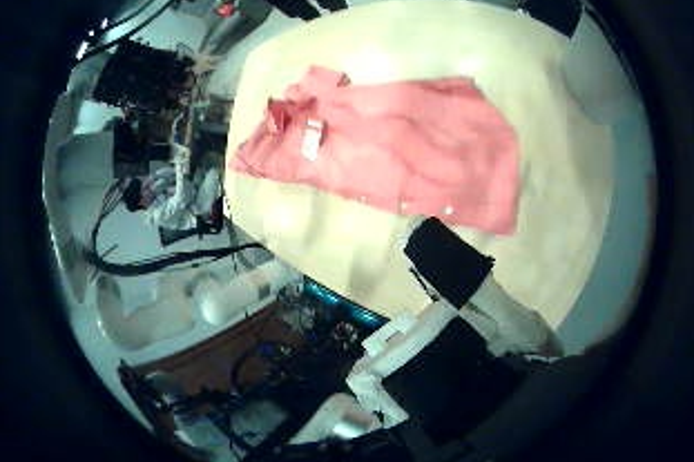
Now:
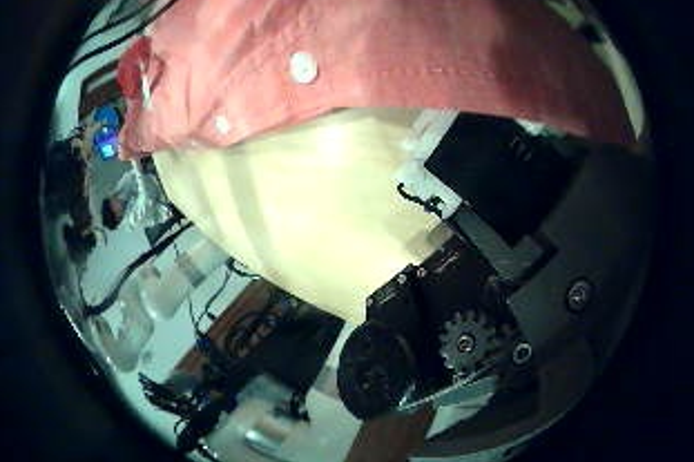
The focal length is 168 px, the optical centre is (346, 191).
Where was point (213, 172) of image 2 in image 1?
[359, 218]
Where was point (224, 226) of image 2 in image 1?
[334, 254]
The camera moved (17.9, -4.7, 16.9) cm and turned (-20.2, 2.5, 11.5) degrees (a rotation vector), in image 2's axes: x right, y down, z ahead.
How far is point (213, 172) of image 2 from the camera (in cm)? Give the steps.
Match in image 1: (359, 218)
Lens distortion: too large to triangulate
Estimated depth ≈ 17.7 cm
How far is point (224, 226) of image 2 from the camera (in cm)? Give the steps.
Match in image 1: (334, 254)
Lens distortion: too large to triangulate
Estimated depth ≈ 24.5 cm
